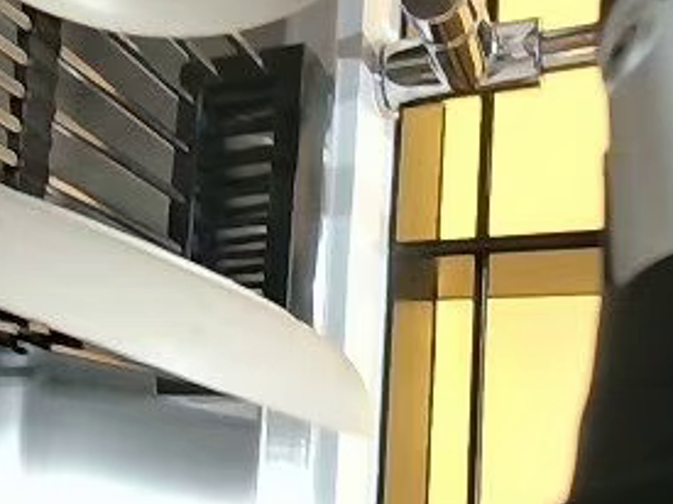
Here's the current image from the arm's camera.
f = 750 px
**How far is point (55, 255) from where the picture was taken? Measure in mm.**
about 167 mm

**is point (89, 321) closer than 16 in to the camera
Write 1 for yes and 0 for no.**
1

